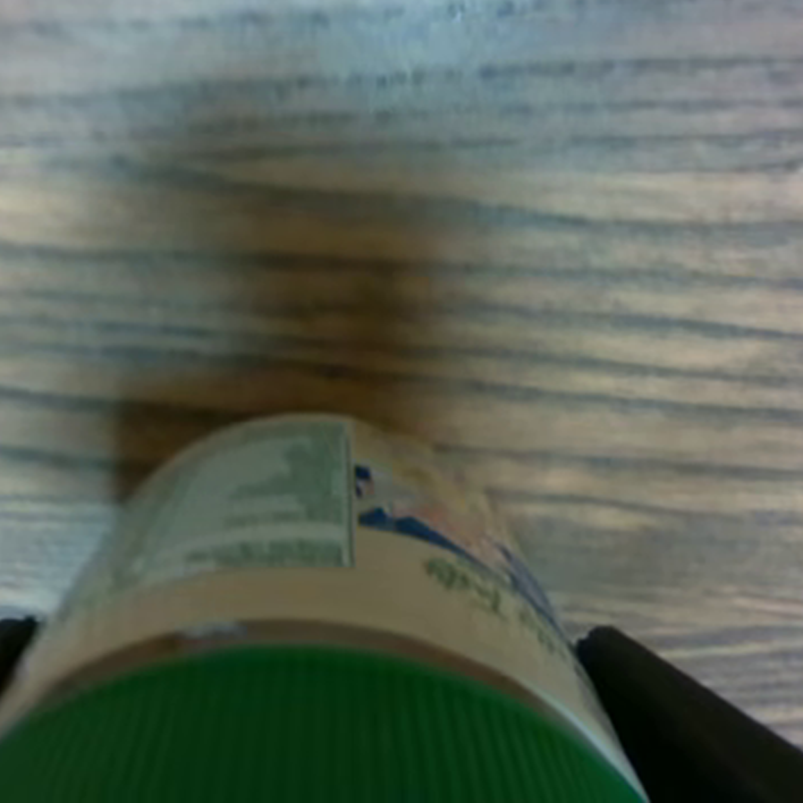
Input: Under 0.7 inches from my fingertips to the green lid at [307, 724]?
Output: no
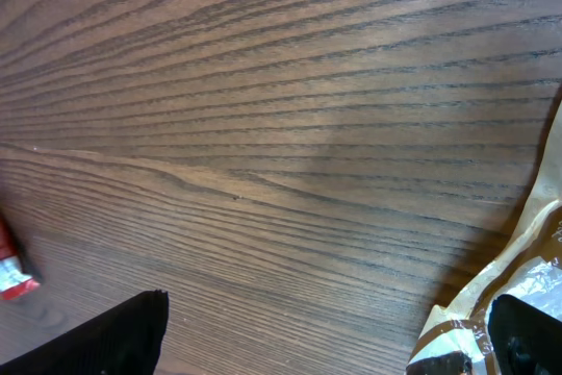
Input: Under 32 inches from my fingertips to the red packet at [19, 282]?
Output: yes
